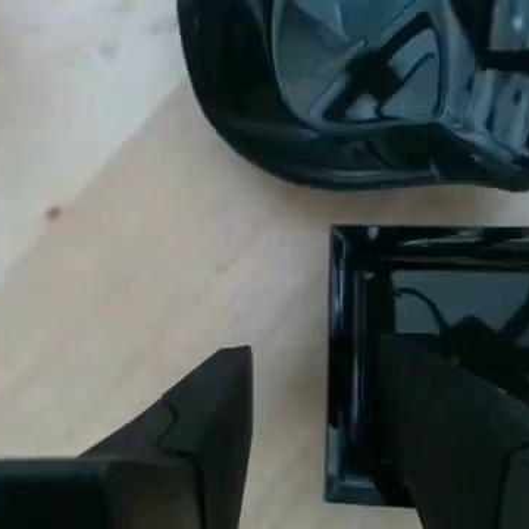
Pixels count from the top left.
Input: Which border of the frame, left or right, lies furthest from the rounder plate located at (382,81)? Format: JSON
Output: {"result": "left"}
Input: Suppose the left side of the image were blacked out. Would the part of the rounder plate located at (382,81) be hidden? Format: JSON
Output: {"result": "no"}
